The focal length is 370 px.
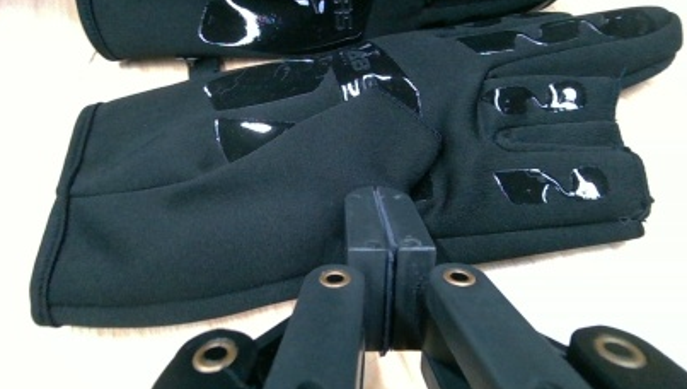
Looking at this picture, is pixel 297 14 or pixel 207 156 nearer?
pixel 207 156

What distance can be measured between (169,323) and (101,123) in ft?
0.297

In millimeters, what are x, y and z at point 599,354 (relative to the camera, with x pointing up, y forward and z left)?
(-24, 54, -38)

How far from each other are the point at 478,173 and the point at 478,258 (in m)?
0.029

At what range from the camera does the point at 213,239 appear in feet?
0.362

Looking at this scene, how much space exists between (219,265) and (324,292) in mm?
57

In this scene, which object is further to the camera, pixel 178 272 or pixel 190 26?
pixel 190 26

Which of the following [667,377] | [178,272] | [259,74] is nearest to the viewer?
[667,377]

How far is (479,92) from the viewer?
0.499ft

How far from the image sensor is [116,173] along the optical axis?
12.8 cm

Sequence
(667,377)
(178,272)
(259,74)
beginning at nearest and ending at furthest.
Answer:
(667,377) → (178,272) → (259,74)

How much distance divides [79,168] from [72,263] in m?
0.041

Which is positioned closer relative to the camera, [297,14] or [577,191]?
[577,191]

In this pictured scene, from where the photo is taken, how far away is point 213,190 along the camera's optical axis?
0.394ft

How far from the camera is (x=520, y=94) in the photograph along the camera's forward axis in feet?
0.502

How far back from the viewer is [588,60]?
16.1cm

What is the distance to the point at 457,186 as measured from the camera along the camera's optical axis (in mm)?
127

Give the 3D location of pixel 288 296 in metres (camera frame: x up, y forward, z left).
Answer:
(-0.031, 0.114, 0.017)

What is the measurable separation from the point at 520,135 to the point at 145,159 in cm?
14.1

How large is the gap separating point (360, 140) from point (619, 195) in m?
0.091

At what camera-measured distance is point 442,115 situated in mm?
145

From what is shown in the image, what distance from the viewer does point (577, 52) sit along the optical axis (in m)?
0.161

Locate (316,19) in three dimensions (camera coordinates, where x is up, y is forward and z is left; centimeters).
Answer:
(8.4, 17.7, 1.3)
